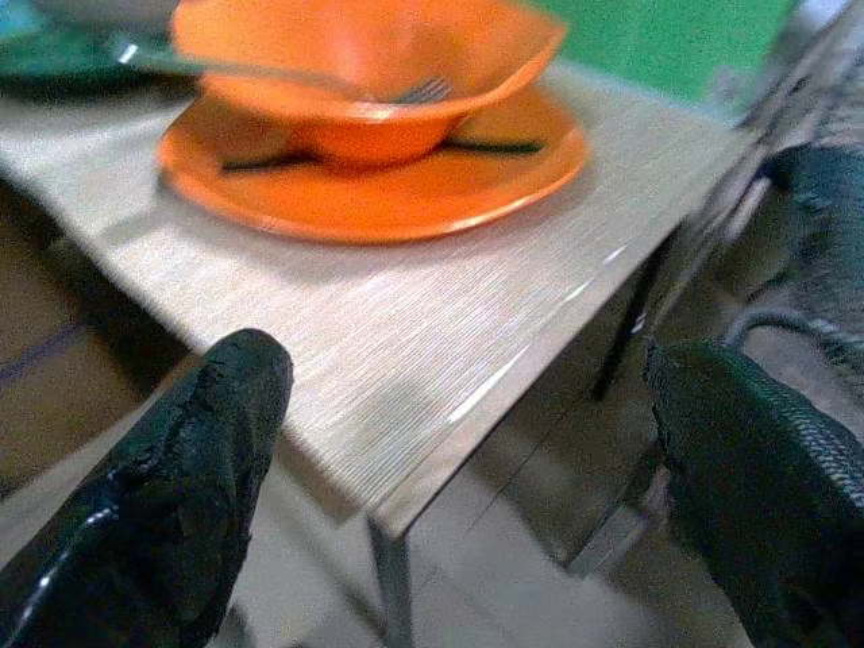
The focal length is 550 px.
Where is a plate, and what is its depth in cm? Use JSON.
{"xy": [448, 192], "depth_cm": 28.1}
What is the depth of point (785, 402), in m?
0.070
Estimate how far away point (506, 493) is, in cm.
88.1
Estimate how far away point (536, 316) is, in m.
0.230
